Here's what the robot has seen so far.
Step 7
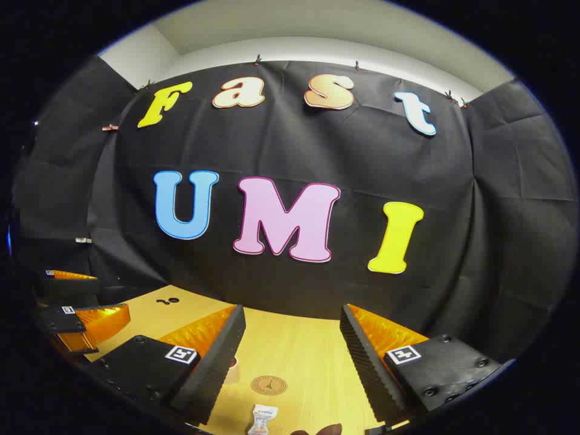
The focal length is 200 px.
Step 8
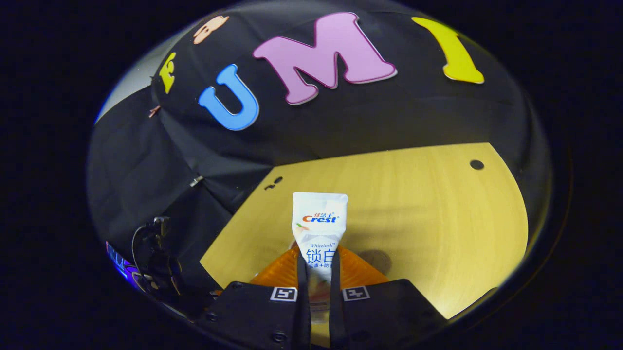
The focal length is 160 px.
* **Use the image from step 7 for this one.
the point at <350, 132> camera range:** 634 millimeters.
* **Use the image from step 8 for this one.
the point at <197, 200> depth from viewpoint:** 837 millimeters.
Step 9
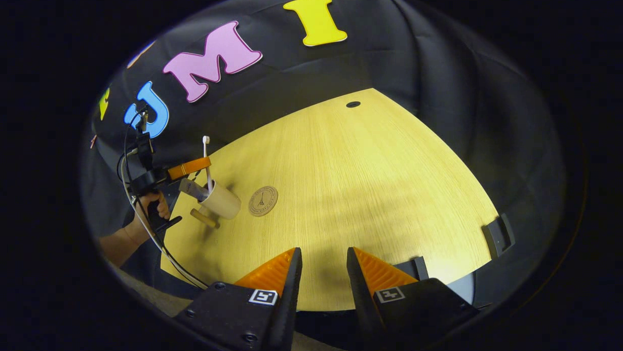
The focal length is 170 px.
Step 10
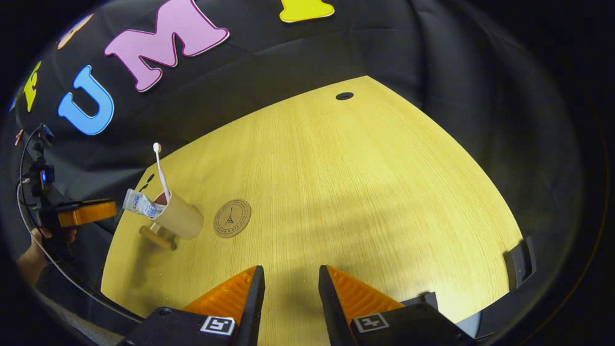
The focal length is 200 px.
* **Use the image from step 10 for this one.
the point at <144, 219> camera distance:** 485 millimeters.
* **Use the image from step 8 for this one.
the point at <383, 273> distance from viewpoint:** 243 millimeters.
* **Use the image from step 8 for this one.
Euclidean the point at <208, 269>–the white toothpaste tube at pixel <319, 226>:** 716 millimeters.
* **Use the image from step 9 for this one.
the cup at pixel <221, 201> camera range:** 364 millimeters.
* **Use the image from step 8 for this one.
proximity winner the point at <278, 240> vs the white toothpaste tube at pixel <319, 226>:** The white toothpaste tube at pixel <319, 226>.
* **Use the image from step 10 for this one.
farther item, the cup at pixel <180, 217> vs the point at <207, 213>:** The point at <207, 213>.
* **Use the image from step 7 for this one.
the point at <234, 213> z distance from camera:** 715 millimeters.
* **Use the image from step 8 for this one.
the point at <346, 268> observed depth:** 97 millimeters.
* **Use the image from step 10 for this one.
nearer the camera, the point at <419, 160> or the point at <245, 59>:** The point at <419, 160>.
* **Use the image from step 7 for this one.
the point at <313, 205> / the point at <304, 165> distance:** 164 millimeters.
